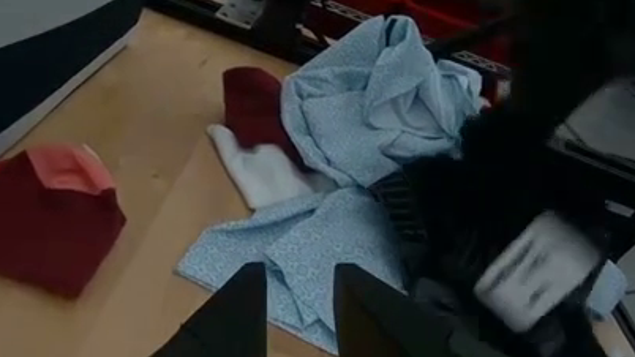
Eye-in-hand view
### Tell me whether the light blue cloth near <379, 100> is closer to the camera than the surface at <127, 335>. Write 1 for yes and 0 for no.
0

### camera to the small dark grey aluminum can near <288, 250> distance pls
The camera can't see the small dark grey aluminum can from here.

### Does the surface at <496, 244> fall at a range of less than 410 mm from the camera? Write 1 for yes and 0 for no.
1

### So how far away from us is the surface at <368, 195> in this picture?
Around 393 mm.

